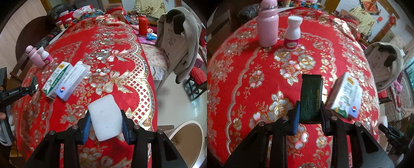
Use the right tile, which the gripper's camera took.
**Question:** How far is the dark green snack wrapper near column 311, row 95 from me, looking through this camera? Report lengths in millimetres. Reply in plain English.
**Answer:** The camera's distance to the dark green snack wrapper near column 311, row 95 comes out to 112 millimetres.

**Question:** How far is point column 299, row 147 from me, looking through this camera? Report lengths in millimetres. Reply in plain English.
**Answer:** The camera's distance to point column 299, row 147 comes out to 128 millimetres.

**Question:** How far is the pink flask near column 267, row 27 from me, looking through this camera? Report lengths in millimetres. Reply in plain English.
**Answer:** The camera's distance to the pink flask near column 267, row 27 comes out to 155 millimetres.

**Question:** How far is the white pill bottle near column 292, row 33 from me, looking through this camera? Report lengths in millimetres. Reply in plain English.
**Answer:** The camera's distance to the white pill bottle near column 292, row 33 comes out to 182 millimetres.

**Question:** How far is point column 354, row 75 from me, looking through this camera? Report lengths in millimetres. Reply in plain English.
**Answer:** The camera's distance to point column 354, row 75 comes out to 271 millimetres.

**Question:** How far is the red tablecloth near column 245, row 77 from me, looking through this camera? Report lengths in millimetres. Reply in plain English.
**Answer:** The camera's distance to the red tablecloth near column 245, row 77 comes out to 159 millimetres.

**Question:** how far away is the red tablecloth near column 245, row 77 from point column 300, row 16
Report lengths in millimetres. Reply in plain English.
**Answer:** Measured in 3D, the distance from point column 300, row 16 to the red tablecloth near column 245, row 77 is 572 millimetres.

